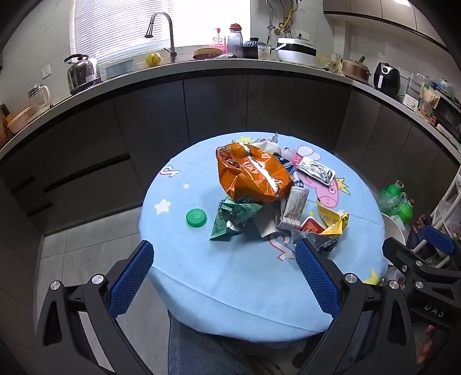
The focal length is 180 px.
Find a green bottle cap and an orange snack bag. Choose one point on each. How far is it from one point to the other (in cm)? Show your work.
Green bottle cap: pixel (196, 216), depth ≈ 31.3 cm
Orange snack bag: pixel (253, 173), depth ≈ 29.8 cm
Offset across the image ≈ 12.6 cm
Depth offset = 31.3 − 29.8 = 1.5 cm
Straight-line distance = √(offset across the image² + depth offset²) = √(12.6² + 1.5²) = 12.7 cm
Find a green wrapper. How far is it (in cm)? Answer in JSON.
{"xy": [233, 216], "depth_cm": 25.1}
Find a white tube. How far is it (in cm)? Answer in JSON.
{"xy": [294, 208], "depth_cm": 27.6}
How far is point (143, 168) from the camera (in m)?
0.91
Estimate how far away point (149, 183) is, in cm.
99.0
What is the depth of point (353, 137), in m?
1.22
